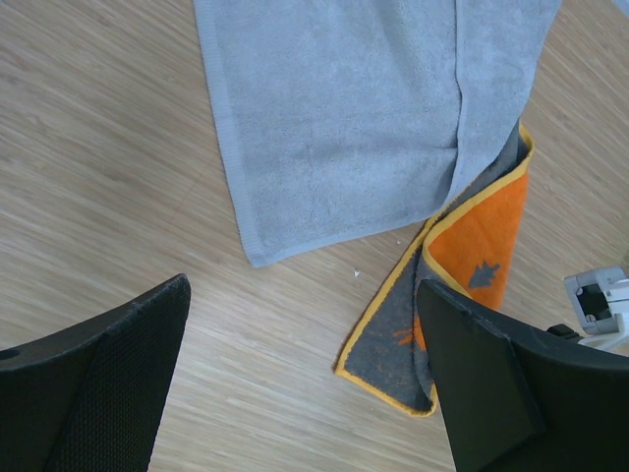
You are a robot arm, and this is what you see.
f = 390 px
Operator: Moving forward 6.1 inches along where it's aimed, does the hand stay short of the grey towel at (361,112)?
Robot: Yes
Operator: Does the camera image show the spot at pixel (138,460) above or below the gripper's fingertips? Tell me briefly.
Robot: The spot at pixel (138,460) appears below the gripper's fingertips in the camera image.
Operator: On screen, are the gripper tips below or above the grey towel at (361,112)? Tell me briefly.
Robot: In the picture, the gripper tips are below the grey towel at (361,112).
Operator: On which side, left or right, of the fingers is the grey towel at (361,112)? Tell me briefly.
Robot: Relative to the end effector, the grey towel at (361,112) falls on the right.
